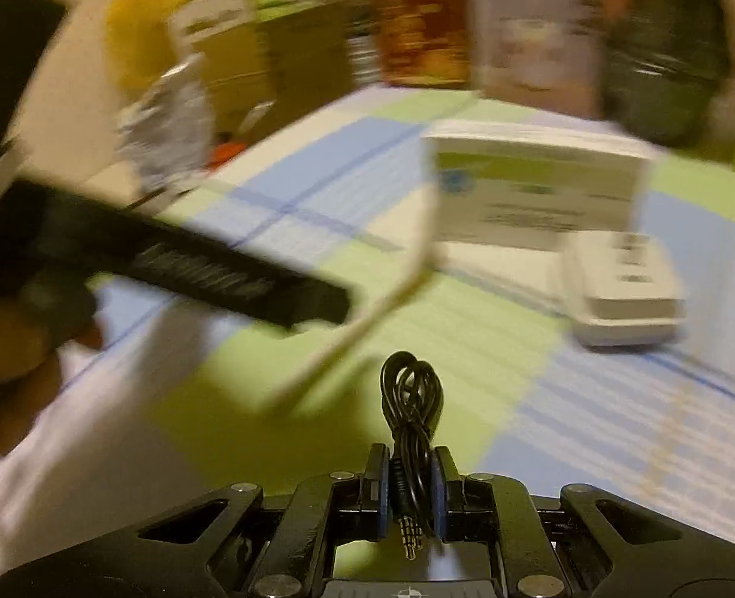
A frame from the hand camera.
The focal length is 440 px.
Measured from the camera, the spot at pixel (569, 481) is 5.8 inches away.
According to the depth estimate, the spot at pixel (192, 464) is 7.0 inches from the camera.
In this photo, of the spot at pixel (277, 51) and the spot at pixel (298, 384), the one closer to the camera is the spot at pixel (298, 384).
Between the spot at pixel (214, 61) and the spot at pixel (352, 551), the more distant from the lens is the spot at pixel (214, 61).
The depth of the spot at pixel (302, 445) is 7.0 inches.
